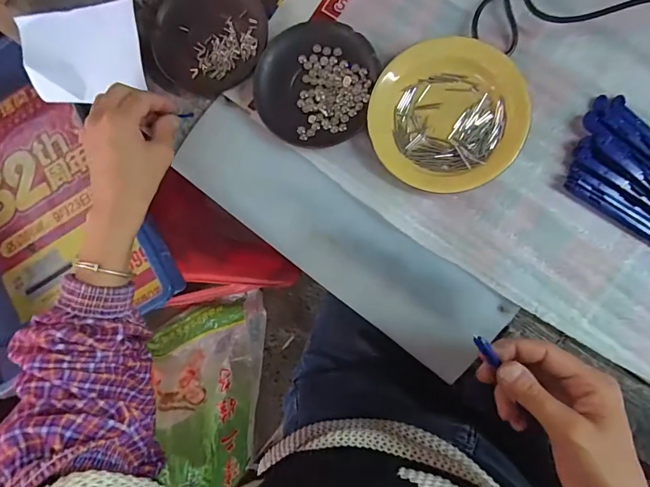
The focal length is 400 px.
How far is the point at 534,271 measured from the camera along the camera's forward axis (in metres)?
0.348

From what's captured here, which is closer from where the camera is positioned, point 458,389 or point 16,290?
point 458,389

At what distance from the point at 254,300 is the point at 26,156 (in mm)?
494

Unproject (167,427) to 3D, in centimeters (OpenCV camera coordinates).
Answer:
(-31.5, 36.8, 80.6)

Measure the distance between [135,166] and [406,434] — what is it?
1.195 ft

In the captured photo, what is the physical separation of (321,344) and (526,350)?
284mm

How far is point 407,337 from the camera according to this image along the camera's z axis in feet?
1.210

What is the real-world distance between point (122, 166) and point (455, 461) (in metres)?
0.402

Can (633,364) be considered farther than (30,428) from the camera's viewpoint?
Yes

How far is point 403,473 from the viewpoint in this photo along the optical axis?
1.094 feet

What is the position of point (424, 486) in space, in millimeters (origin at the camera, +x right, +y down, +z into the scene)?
(80, 195, 323)

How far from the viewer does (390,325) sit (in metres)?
0.373

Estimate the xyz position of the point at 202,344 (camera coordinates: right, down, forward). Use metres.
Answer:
(-0.289, 0.239, 0.953)

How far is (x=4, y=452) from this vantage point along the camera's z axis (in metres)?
0.275

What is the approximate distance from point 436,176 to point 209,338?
75.0 cm

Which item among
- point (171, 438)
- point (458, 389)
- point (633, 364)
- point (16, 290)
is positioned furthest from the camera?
point (171, 438)

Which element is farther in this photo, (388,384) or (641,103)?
(388,384)

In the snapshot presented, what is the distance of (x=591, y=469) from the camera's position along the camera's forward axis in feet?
0.799

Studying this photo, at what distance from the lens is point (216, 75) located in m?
0.401

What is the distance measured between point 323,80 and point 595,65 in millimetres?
239

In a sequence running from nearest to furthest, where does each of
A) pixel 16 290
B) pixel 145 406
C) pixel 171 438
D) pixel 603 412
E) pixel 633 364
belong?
pixel 603 412, pixel 633 364, pixel 145 406, pixel 16 290, pixel 171 438

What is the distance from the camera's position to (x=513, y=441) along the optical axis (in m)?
0.427

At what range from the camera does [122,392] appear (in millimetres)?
363
